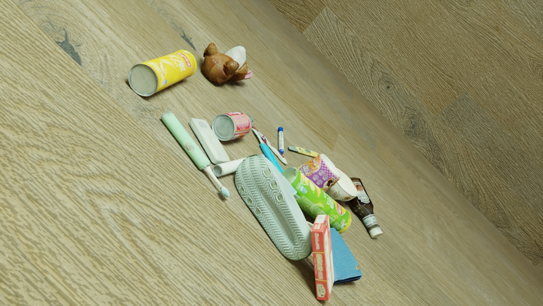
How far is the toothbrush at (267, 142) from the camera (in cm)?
110.6
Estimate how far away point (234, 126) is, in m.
0.93
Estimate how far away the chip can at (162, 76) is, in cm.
90.6
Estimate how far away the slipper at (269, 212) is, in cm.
81.9
